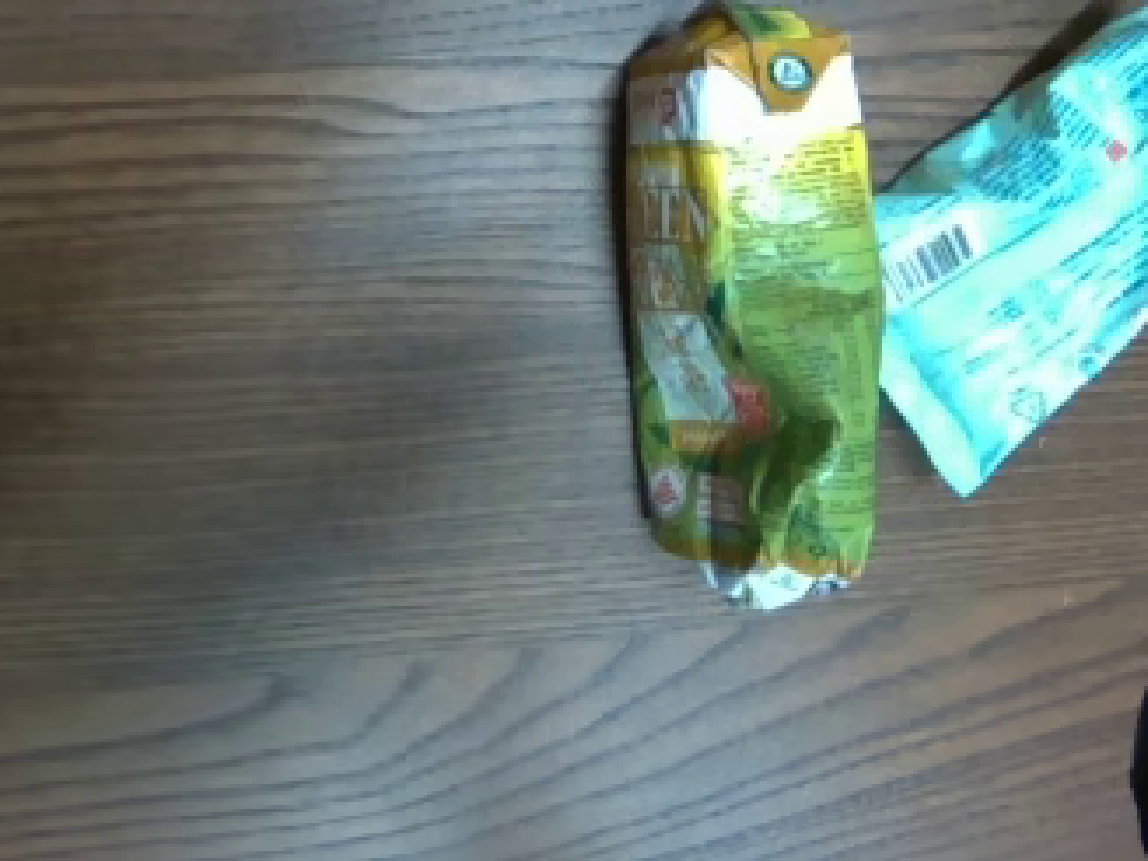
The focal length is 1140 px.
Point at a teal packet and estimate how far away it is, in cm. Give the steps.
Pixel: (1114, 194)
Edges: (987, 109), (1144, 328)
Apparent span = sqrt((1144 - 987)**2 + (328 - 109)**2) = 269 px
Real span ~ 7.2 cm
Distance from the camera = focal length * real span / apparent span = 1140 * 7.2 / 269 = 30.5 cm
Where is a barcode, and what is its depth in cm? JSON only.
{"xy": [943, 257], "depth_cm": 29.4}
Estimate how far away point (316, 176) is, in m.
0.293
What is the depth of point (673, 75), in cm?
26.2
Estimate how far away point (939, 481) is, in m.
0.327
